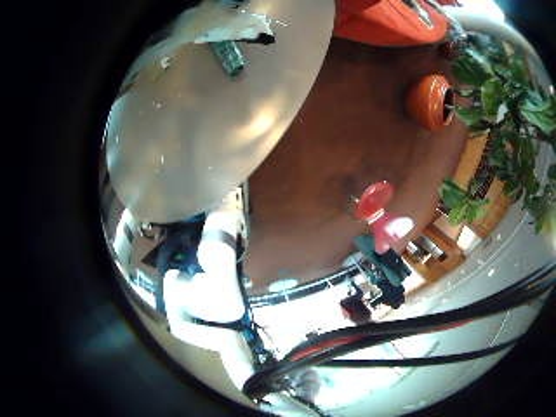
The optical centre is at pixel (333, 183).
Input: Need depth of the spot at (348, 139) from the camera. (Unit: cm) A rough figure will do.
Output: Depth: 124 cm.
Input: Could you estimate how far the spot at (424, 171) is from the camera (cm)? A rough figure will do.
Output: The spot at (424, 171) sits about 246 cm away.
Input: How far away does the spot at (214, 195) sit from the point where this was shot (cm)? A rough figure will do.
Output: Roughly 25 cm.
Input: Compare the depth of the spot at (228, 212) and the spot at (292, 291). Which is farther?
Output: I think the spot at (292, 291).
